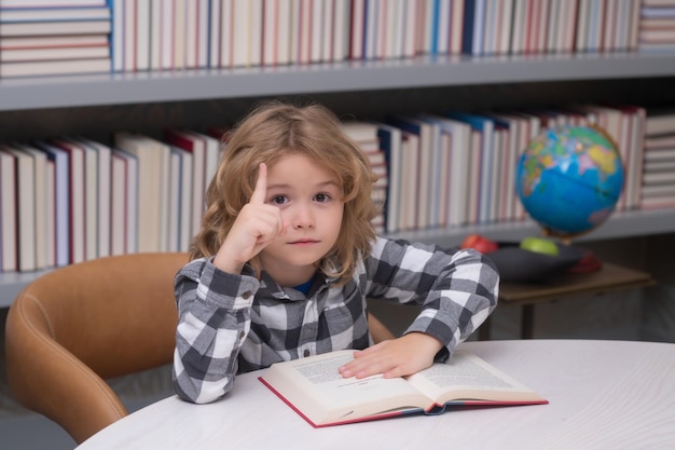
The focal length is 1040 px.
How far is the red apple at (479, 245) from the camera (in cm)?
230.3
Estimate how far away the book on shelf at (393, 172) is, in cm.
249.4
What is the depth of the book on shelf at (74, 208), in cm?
217.4
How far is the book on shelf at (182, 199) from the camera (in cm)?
228.5
